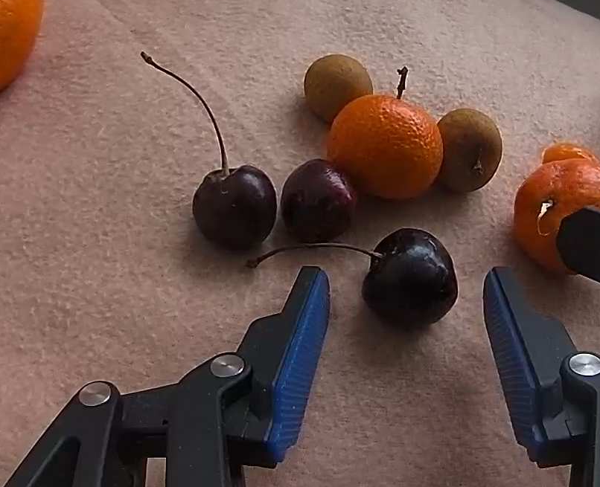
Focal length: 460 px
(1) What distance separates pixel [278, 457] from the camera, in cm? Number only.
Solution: 7.6
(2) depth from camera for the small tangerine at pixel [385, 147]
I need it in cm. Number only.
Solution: 13.3
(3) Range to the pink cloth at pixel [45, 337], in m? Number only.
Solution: 0.110
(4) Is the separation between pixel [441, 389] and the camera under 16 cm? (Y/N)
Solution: Y
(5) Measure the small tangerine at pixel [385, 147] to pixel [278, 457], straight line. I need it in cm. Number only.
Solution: 9.3
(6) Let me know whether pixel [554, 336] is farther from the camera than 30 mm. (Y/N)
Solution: Y
